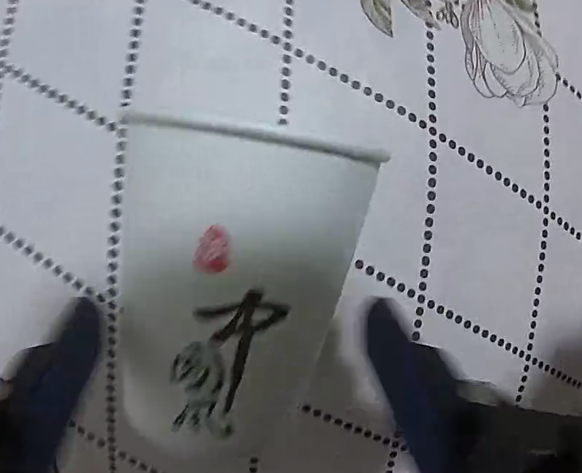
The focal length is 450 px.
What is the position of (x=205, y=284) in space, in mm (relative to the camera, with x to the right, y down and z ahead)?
(-18, 11, 97)

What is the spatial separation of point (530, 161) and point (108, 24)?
182mm

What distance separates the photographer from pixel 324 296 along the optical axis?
0.347ft

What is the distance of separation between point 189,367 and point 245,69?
4.23 inches

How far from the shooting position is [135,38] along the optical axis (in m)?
0.151

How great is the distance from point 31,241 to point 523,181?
0.200 meters

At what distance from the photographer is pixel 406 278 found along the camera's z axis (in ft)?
0.552

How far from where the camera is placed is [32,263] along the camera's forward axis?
0.502 ft

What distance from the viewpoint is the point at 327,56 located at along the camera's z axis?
0.159 m

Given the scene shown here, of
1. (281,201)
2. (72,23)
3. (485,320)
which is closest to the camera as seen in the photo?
(281,201)

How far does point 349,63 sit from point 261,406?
0.123 meters

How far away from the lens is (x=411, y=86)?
0.163m

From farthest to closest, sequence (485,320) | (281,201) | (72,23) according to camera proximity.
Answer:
(485,320) > (72,23) > (281,201)

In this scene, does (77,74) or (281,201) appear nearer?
(281,201)

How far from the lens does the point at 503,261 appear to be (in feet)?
0.565

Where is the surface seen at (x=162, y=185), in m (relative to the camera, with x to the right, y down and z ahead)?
(-0.028, -0.011, 0.094)

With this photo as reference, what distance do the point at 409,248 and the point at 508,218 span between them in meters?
0.047

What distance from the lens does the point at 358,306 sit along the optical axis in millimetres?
167

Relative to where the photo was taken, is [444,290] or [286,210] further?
[444,290]

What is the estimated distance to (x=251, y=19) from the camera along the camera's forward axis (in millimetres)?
155

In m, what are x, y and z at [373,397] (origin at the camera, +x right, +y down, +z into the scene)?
(0.034, 0.065, 0.171)

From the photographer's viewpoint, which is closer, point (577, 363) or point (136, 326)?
point (136, 326)

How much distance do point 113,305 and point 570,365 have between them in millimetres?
207
